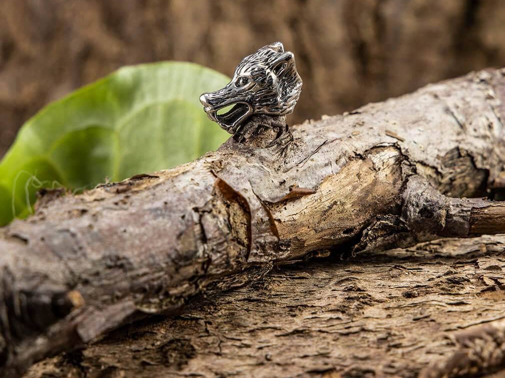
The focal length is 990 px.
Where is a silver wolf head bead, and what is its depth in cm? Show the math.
Position in the image: (256, 88)
Opposite edges: (211, 119), (295, 64)
Apparent span = √((295 - 211)² + (119 - 64)²) = 100 px
True span ≈ 1.7 cm
Depth = focal length · true span / apparent span = 990 · 1.7 / 100 = 16.8 cm
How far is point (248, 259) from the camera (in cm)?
16.3
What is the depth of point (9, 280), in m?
0.142
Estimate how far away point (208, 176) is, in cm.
16.3
